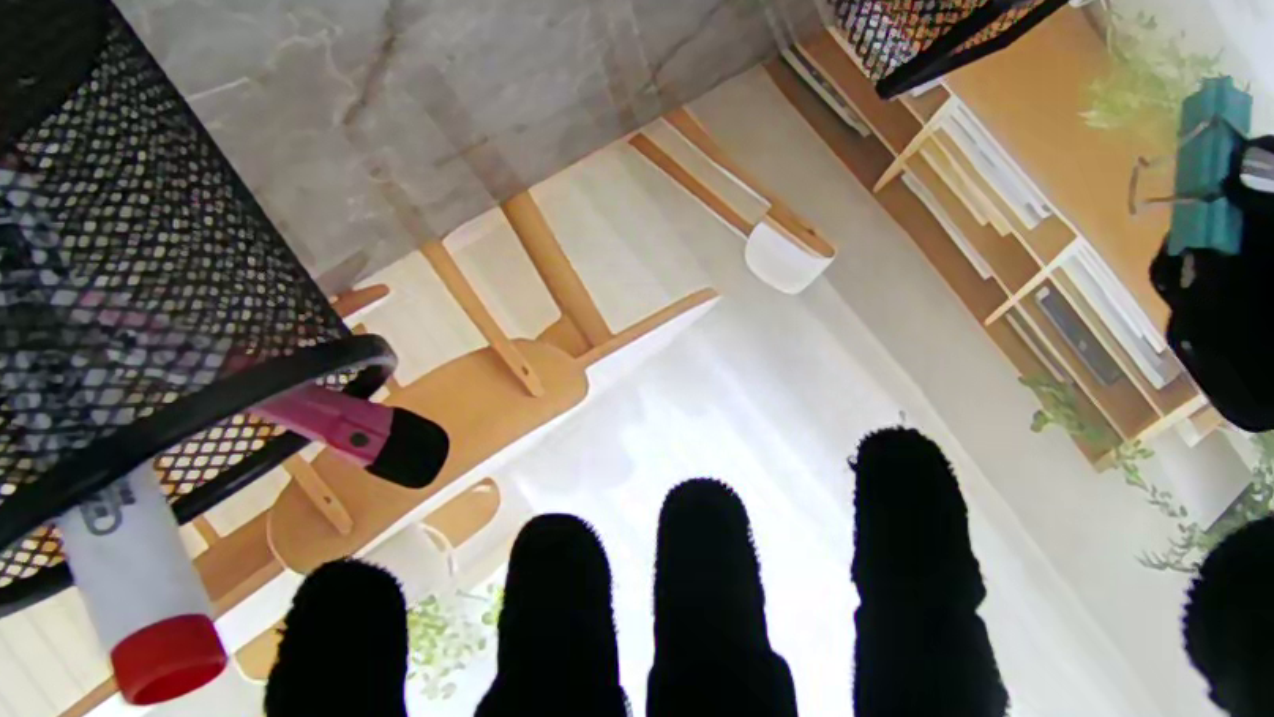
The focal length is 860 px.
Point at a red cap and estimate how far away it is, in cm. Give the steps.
Location: (164, 659)
Opposite edges: (150, 624), (185, 693)
Size in pixels = √((185 - 150)² + (693 - 624)²) = 77 px
Real size ≈ 1.1 cm
Depth = focal length · real size / size in pixels = 860 · 1.1 / 77 = 12.3 cm
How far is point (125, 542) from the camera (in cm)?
12.3
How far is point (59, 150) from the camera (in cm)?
14.9
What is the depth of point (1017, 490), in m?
0.51
